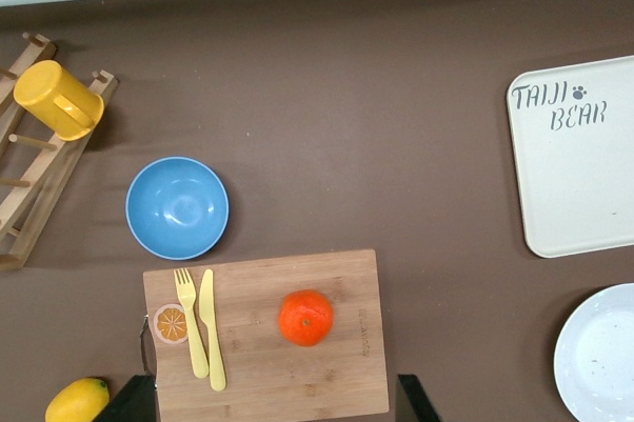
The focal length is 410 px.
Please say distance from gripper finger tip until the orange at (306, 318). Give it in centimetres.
It measures 36 cm.
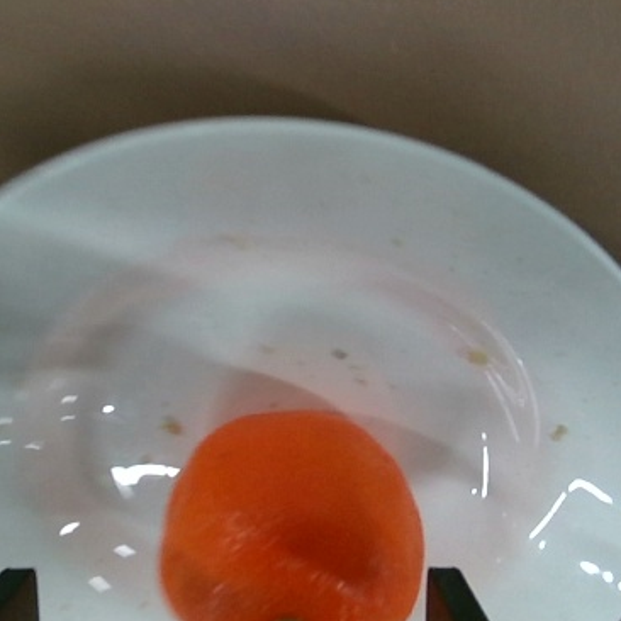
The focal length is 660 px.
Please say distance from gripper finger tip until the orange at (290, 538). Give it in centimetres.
It measures 2 cm.
